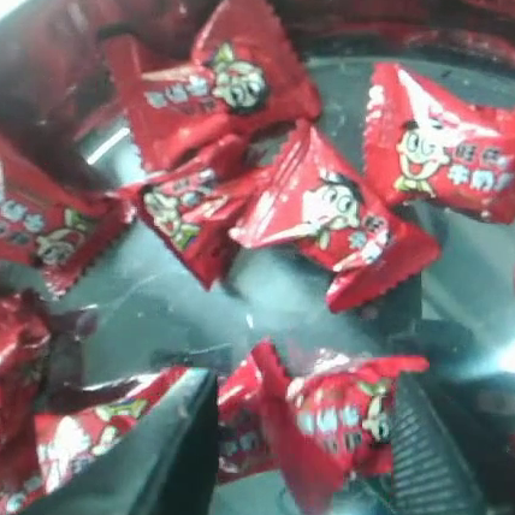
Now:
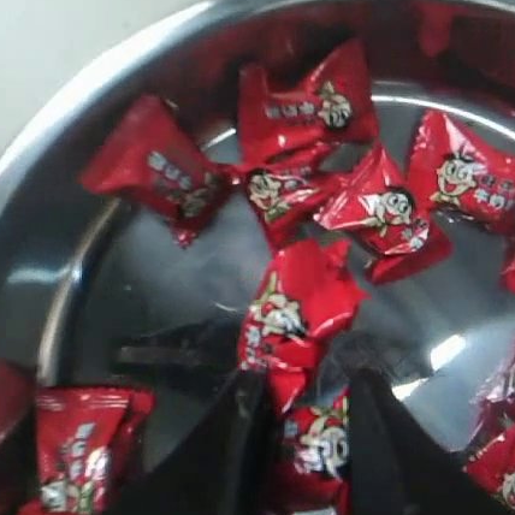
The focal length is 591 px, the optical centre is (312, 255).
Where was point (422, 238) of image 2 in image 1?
[380, 243]
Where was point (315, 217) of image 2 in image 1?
[233, 233]
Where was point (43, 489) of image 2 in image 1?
out of view
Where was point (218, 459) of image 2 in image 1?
on the gripper
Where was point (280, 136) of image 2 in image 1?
[182, 128]
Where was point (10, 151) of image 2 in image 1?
out of view
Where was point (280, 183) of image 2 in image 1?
[176, 199]
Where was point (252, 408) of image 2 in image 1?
on the gripper
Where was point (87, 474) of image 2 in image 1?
out of view
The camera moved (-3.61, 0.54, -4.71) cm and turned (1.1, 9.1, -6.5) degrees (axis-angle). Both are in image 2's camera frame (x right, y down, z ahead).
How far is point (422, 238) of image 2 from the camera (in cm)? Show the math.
Same point in image 1: (380, 243)
Lens distortion: small
With the camera's turn undone = (380, 243) rotated by (-1.1, -9.1, 6.5) degrees = (286, 257)
Shift in x = 286 - 422 = -136 px
Pixels from centre = 286 - 312 = -26 px
Depth = (focal length × move right - pixels from centre × move ahead) / shift = (591 × (-3.61) - (-26) × (-4.71)) / (-136) = (-2133.51 - 122.46) / (-136) = -2255.97 / (-136) = 16.6 cm
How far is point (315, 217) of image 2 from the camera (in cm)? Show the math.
Same point in image 1: (233, 233)
Lens distortion: small
With the camera's turn undone = (233, 233) rotated by (-1.1, -9.1, 6.5) degrees = (137, 229)
Shift in x = 137 - 315 = -178 px
Pixels from centre = 137 - 312 = -175 px
Depth = (focal length × move right - pixels from centre × move ahead) / shift = (591 × (-3.61) - (-175) × (-4.71)) / (-178) = (-2133.51 - 824.25) / (-178) = -2957.76 / (-178) = 16.6 cm
